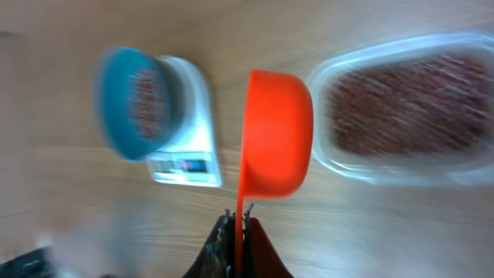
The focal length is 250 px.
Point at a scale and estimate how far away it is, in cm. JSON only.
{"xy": [182, 163], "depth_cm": 43.6}
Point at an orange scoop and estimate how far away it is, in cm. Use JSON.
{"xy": [276, 143], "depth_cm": 9.7}
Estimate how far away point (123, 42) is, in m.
0.517
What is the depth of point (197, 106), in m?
0.389
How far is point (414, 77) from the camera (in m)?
0.233
